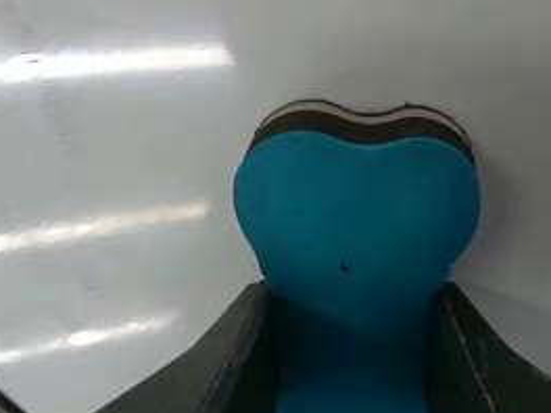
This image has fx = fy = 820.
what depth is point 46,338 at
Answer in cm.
17.4
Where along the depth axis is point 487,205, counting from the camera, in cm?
15.1
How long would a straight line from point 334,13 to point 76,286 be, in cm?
7.6
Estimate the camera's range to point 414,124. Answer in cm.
13.5
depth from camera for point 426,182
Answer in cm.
12.6
